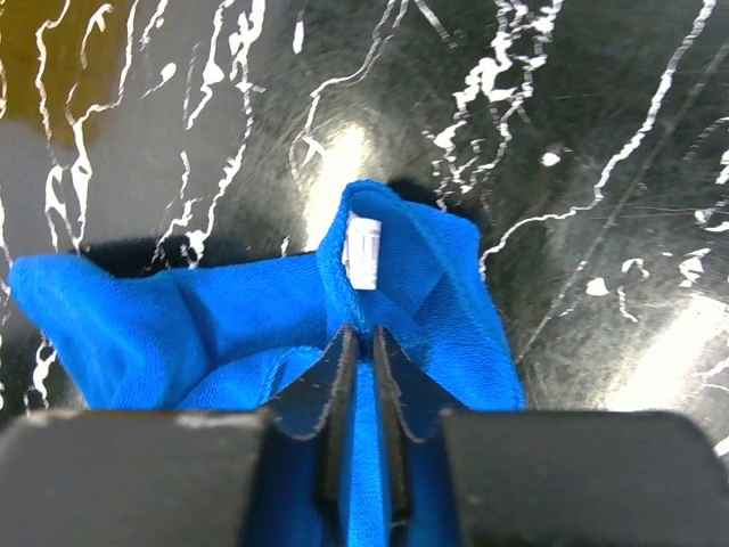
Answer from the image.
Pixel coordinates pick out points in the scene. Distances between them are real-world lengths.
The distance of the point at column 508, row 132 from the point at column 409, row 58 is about 4 centimeters.
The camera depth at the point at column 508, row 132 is 15 centimeters.
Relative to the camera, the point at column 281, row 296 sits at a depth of 18 centimeters.
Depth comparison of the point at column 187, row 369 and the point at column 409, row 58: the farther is the point at column 187, row 369.
